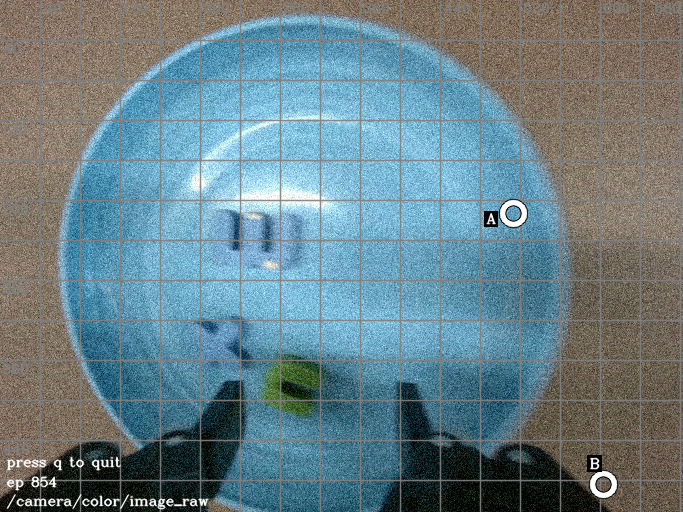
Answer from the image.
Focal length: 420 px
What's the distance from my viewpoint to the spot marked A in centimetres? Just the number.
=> 15.8
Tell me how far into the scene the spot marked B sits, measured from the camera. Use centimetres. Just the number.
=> 18.5
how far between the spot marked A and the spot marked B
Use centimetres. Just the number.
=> 13.3
